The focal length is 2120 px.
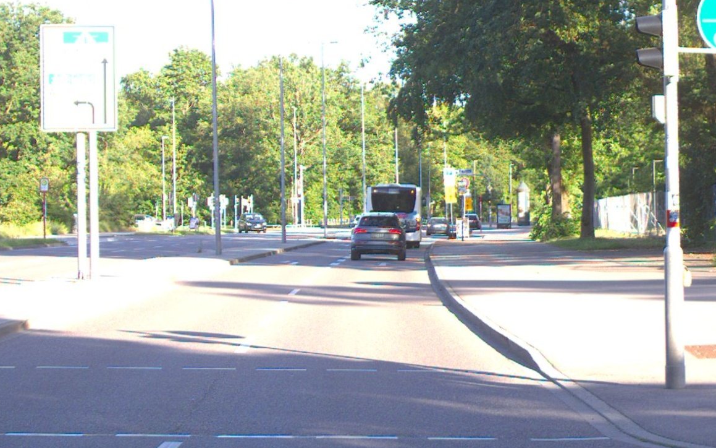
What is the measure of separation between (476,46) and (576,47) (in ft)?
13.3

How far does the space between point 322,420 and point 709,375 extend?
503cm

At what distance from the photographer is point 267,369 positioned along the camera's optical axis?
67.9ft

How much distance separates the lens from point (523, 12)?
6652 centimetres

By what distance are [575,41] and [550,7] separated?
154 inches

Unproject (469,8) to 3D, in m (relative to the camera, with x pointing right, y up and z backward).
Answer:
(3.89, 7.47, -73.86)

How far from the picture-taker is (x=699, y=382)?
58.1ft

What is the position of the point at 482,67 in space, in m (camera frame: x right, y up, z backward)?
(4.22, 5.27, -71.84)

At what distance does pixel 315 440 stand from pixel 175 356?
8.71 metres

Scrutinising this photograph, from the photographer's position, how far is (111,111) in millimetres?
42476

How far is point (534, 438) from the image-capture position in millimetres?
14479

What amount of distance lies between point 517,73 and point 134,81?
37.6 meters

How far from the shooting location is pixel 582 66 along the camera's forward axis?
7369 centimetres

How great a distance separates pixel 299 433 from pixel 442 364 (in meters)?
7.26

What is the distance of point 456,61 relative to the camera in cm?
7298

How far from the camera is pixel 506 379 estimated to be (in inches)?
780

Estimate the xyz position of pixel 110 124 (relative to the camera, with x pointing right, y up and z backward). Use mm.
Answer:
(-4961, 1980, -42468)

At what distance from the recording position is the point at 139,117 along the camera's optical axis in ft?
138
